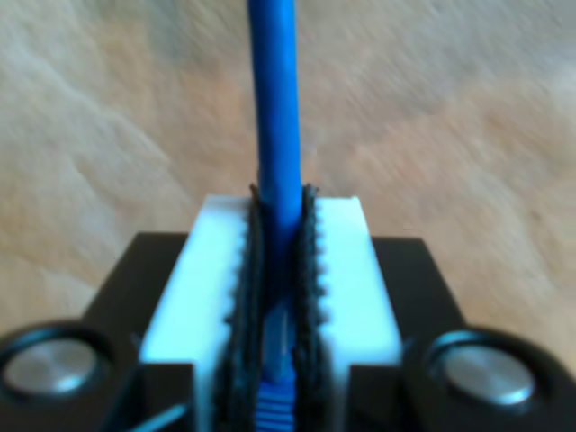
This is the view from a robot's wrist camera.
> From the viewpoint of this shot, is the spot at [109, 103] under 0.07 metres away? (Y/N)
N
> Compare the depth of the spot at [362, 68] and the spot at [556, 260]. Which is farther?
spot at [556, 260]
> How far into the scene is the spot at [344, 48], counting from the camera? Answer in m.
0.119
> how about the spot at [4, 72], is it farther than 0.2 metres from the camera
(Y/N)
N
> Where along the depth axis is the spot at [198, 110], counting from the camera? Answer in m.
0.127
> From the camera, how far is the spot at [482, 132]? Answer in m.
0.129
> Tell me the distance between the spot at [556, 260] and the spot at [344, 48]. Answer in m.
0.080
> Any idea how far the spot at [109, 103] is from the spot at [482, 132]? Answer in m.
0.086
